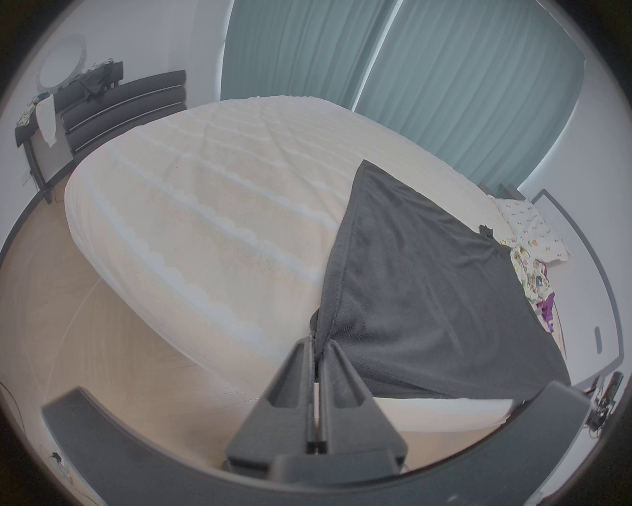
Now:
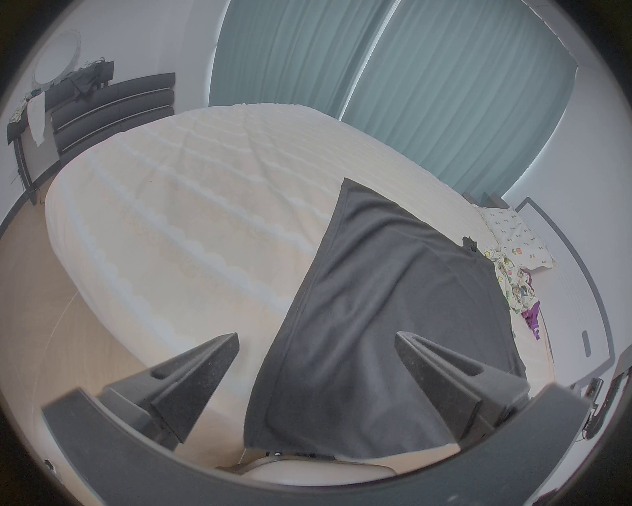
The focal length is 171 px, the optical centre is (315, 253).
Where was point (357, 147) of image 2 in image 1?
[372, 137]
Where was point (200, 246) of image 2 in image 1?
[231, 222]
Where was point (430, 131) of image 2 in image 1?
[444, 121]
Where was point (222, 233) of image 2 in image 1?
[251, 210]
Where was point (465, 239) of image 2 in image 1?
[482, 227]
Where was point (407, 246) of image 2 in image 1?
[425, 228]
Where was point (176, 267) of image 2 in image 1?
[208, 240]
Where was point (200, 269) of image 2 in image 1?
[232, 242]
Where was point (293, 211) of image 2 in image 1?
[317, 193]
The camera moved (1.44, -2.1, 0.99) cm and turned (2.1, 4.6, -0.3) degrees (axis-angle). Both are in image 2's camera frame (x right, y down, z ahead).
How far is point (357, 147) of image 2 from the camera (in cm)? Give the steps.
Match in image 1: (372, 137)
Lens distortion: too large to triangulate
Depth ≈ 63.1 cm
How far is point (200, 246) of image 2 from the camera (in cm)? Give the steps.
Match in image 1: (231, 222)
Lens distortion: too large to triangulate
Depth ≈ 15.8 cm
